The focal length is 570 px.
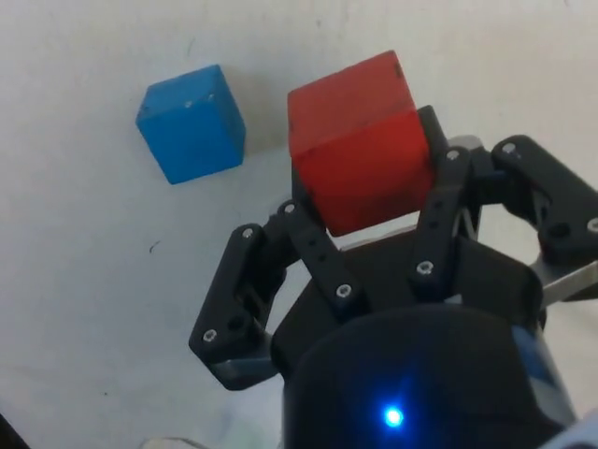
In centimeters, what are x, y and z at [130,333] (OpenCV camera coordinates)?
(-15.8, 9.2, 53.0)

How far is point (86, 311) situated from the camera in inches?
20.06

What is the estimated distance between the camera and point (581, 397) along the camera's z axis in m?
0.611

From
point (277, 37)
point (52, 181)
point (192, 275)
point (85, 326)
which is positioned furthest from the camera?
point (85, 326)

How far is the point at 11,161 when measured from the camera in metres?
0.410

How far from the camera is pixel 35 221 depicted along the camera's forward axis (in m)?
0.444

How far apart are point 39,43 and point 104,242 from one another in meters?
0.162

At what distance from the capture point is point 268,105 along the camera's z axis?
15.22 inches

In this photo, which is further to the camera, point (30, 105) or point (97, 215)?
point (97, 215)

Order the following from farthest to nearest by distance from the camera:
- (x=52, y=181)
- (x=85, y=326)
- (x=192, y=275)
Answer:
(x=85, y=326), (x=192, y=275), (x=52, y=181)

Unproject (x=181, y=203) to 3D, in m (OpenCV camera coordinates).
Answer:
(-0.091, -0.024, 0.437)

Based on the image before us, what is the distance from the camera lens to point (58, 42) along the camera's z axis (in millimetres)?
357

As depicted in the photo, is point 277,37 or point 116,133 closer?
point 277,37

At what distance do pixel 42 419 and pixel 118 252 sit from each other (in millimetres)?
267

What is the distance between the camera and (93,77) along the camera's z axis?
0.372m

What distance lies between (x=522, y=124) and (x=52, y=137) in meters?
0.328

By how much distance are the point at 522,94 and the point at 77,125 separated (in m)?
0.304

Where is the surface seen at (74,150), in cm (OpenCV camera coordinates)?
(-16.0, -6.0, 40.6)

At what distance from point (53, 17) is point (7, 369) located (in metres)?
0.365

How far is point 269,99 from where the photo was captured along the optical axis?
1.260 ft

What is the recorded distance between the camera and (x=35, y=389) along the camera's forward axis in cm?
58.0

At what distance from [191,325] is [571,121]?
35.6 cm

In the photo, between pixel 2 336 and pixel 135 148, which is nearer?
pixel 135 148
